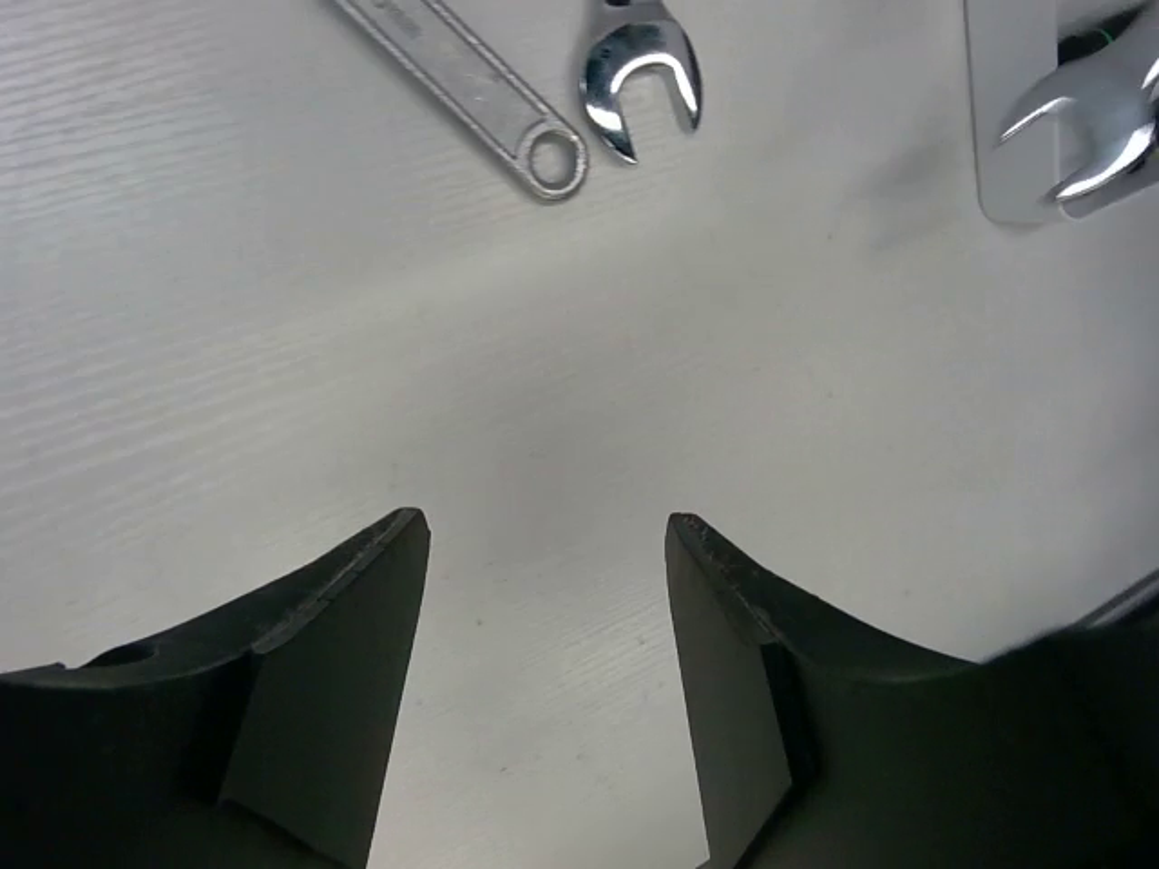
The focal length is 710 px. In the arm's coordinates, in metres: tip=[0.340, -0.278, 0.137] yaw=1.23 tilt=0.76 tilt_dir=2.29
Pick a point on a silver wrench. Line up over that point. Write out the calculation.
Silver wrench: pixel (424, 35)
Going straight down, the gripper lands at: (421, 424)
Gap right in the image ≈ 0.003 m
Gap up in the image ≈ 0.122 m
Image right, in the arm's axes = (cos(yaw), sin(yaw)) = (cos(1.23), sin(1.23)) = (0.334, 0.942)
Image up, in the arm's axes = (-sin(yaw), cos(yaw)) = (-0.942, 0.334)
Move = gap right × image right + gap up × image up = 0.003 × (0.334, 0.942) + 0.122 × (-0.942, 0.334) = (-0.114, 0.044) m
Goal = tip + move = (0.340, -0.278) + (-0.114, 0.044) = (0.226, -0.234) m
Length of the move = √((-0.114)² + 0.044²) = 0.122 m
Lined up before moving (within 0.02 m)? 0.122 ≥ 0.02, so no
